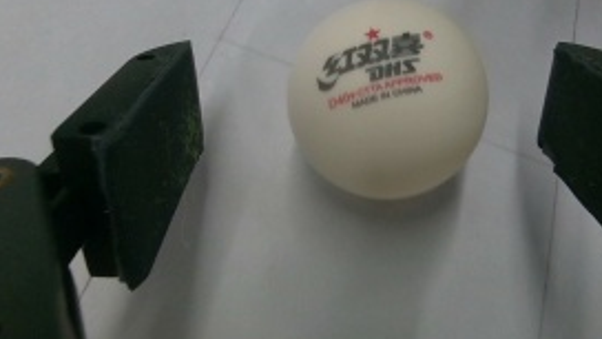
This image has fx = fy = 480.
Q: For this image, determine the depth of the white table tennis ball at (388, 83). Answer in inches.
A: 3.1
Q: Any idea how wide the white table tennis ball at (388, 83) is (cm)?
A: 3.6
